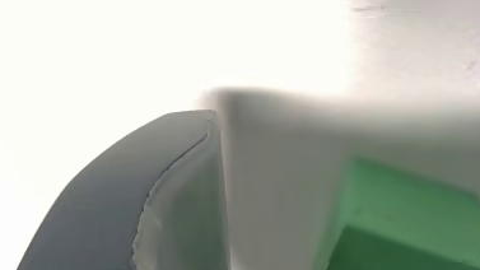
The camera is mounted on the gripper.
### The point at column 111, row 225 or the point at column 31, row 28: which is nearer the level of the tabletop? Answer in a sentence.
The one that's lower is the point at column 31, row 28.

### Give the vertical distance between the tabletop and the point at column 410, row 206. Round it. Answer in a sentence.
Measured up from the tabletop, the point at column 410, row 206 is at 0.02 metres.

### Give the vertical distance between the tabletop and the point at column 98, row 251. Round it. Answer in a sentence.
Measured up from the tabletop, the point at column 98, row 251 is at 0.09 metres.

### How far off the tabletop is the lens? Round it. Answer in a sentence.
The lens's height over the tabletop is 0.15 metres.

